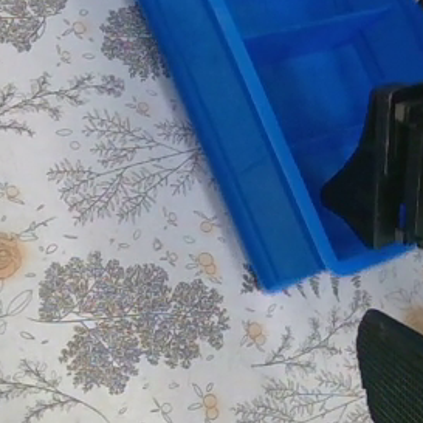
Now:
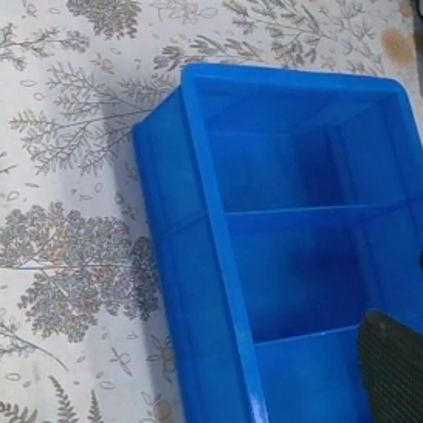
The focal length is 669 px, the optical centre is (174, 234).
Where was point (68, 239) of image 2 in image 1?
[108, 289]
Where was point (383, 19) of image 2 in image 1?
out of view
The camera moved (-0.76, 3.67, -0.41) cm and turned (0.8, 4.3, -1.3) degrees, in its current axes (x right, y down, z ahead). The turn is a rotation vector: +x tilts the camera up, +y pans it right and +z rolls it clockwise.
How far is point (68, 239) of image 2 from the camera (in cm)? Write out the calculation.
In image 1: (108, 289)
Lens distortion: small
Without the rotation = (108, 289) rotated by (-0.8, -4.3, 1.3) degrees = (55, 297)
Parallax in y = 297 − 239 = 58 px
Pixels from centre = 297 − 234 = 63 px
Depth = (focal length × move down − pixels from centre × move ahead) ÷ parallax = (669 × 3.67 − 63 × (-0.41)) ÷ 58 = (2455.23 − (-25.83)) ÷ 58 = 2481.06 ÷ 58 = 42.8 cm
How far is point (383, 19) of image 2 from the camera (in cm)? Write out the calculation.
In image 1: out of view, so can't triangulate
Depth ≈ 65.0 cm
